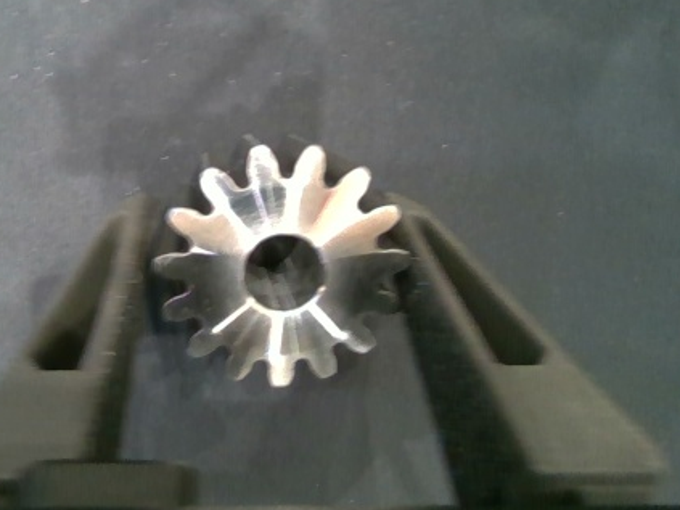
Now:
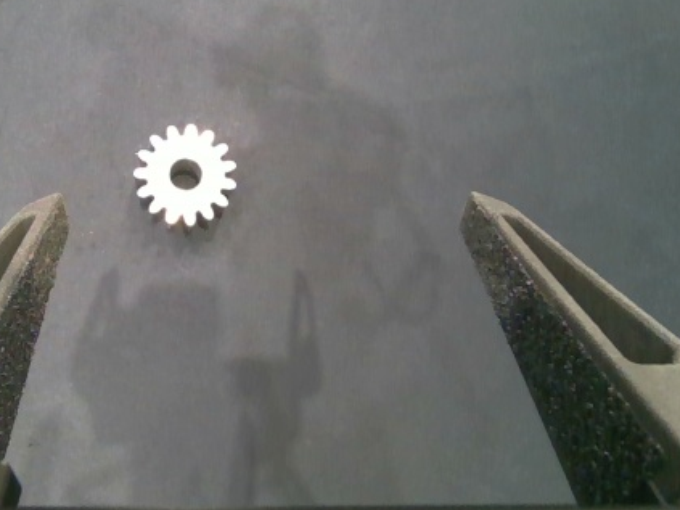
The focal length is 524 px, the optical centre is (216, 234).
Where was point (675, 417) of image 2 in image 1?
on the gripper
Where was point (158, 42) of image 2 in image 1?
out of view
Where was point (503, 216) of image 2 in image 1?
on the gripper
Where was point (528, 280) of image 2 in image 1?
on the gripper
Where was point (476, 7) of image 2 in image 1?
out of view
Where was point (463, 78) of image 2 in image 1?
out of view
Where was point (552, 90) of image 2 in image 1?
out of view
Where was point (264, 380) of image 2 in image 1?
out of view
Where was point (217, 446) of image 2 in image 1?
out of view
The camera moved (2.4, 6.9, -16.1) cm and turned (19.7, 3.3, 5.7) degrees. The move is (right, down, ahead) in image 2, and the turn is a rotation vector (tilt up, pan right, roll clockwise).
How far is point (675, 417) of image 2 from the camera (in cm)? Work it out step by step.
Same point in image 1: it moves with the camera, so can't triangulate
Estimated depth ≈ 6.9 cm
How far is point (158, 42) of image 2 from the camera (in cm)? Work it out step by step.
Same point in image 1: out of view, so can't triangulate
Estimated depth ≈ 29.0 cm
